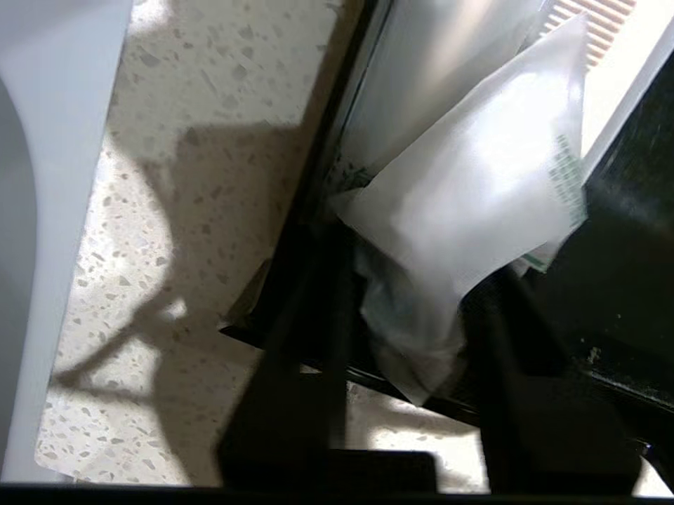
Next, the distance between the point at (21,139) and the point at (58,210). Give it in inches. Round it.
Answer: 1 inch
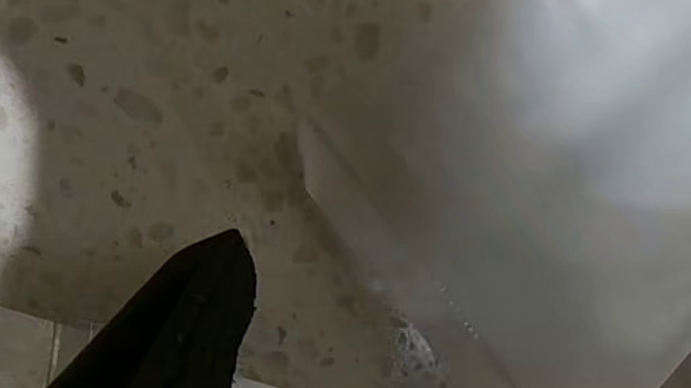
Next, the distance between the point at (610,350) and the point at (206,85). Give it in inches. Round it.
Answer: 3 inches
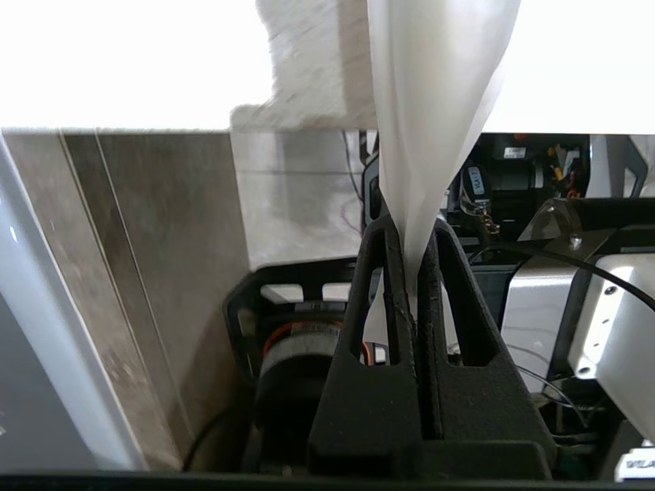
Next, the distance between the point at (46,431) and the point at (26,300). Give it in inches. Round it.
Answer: 11 inches
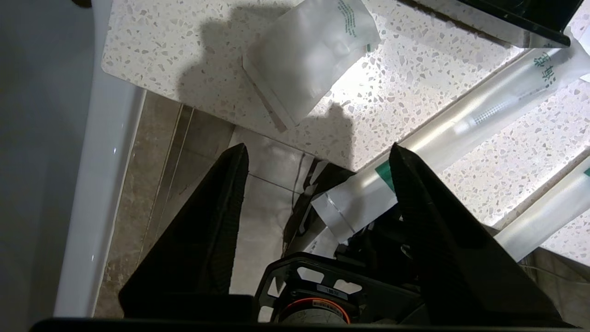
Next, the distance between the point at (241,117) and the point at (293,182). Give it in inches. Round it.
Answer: 39 inches
